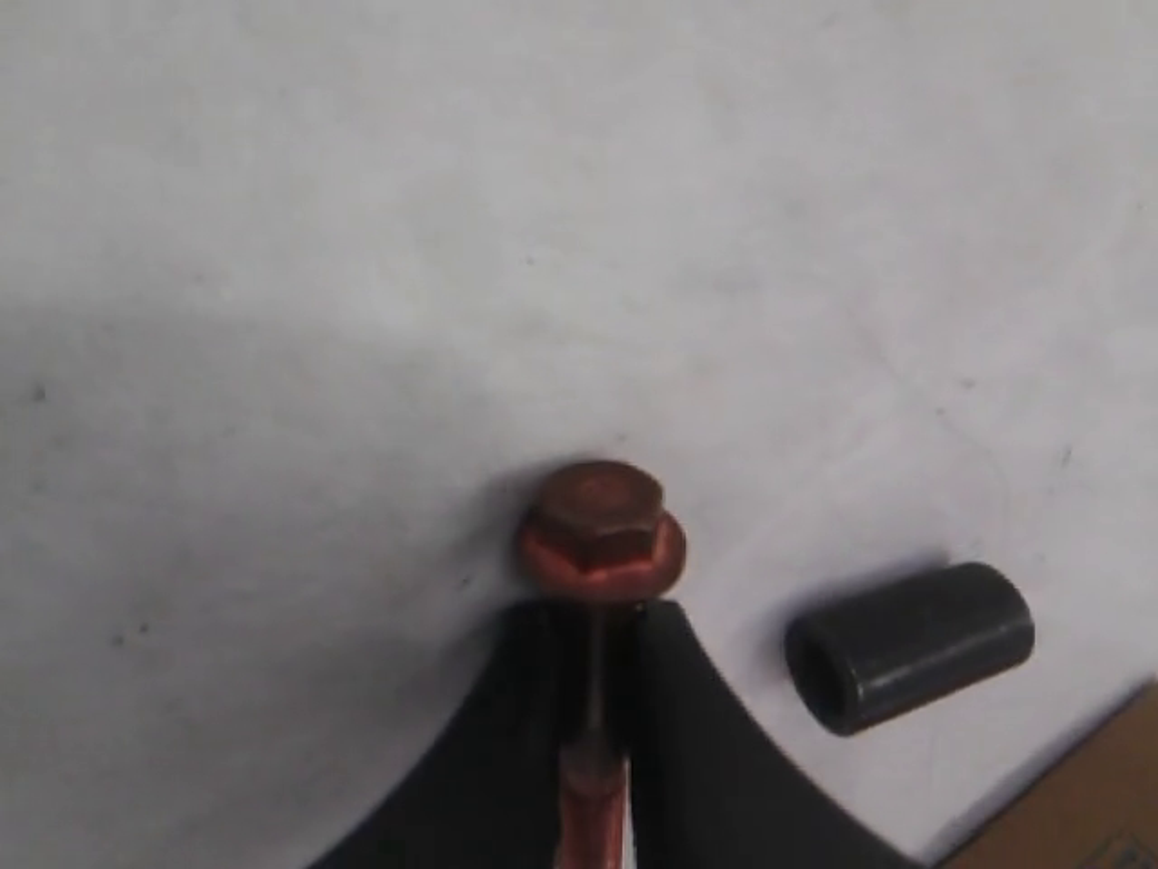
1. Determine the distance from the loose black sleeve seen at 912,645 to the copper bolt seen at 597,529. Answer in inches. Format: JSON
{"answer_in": 2.7}
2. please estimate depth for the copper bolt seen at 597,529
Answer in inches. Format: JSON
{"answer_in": 4.0}
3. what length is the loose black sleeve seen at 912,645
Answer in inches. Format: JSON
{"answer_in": 1.6}
